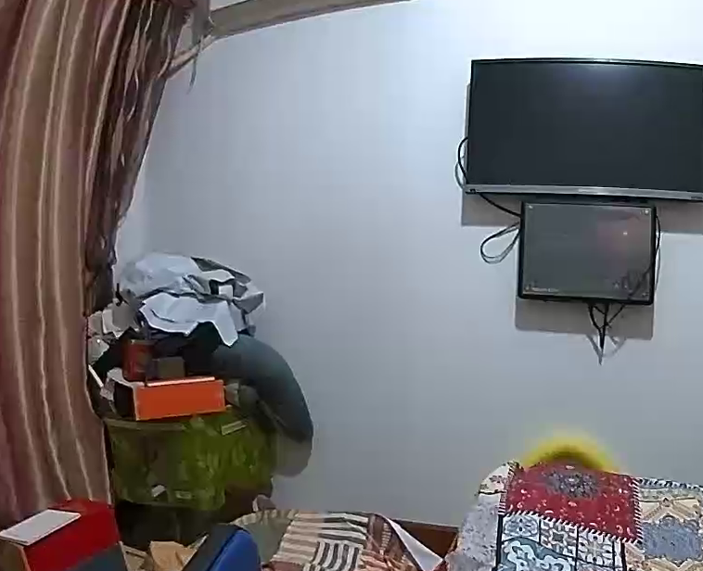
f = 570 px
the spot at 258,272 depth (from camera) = 2037 millimetres
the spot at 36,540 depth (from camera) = 955 millimetres
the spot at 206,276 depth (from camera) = 1797 millimetres
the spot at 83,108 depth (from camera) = 1876 millimetres
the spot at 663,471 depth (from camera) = 1472 millimetres
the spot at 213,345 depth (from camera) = 1711 millimetres
